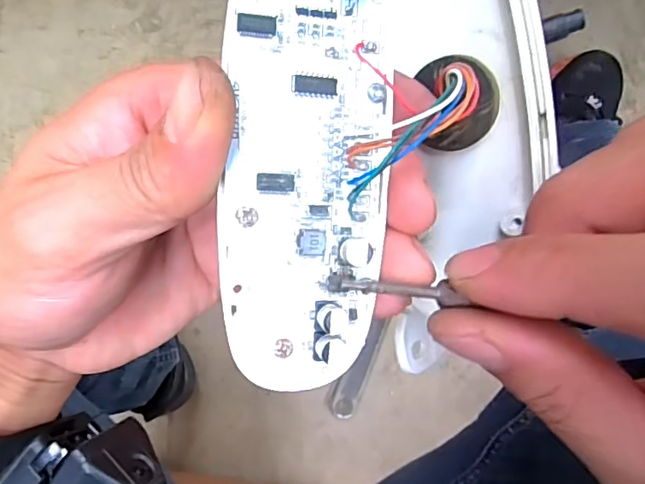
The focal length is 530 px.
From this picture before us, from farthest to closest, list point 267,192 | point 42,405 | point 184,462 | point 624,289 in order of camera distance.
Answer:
point 184,462, point 42,405, point 267,192, point 624,289

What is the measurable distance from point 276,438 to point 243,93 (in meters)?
0.639

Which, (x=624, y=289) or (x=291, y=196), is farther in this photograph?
(x=291, y=196)

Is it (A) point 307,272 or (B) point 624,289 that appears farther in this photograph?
(A) point 307,272

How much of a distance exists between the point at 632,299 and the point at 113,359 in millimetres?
150

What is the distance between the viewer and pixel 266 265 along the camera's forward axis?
0.122 m

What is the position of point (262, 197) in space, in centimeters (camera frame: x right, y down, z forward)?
(-1.4, -1.0, 11.9)

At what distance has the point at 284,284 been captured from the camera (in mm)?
123

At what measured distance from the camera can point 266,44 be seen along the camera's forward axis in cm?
11.6

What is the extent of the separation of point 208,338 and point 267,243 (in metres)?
0.573

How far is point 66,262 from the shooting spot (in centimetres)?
12.2

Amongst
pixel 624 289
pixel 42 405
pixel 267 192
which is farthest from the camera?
pixel 42 405

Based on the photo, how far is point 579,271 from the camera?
0.105 m

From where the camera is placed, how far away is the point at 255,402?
0.685 meters

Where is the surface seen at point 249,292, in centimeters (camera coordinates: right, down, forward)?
(-1.7, 1.2, 12.1)

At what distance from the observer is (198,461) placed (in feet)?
2.197

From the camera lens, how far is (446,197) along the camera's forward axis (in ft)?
0.524

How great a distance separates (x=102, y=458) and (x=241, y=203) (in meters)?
0.116

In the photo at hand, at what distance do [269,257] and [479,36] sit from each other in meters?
0.085

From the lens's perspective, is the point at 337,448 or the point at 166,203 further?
the point at 337,448

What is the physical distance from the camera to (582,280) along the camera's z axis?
104mm

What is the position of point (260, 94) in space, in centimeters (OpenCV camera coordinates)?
(-1.4, -3.3, 11.7)

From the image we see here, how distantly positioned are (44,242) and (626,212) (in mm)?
126
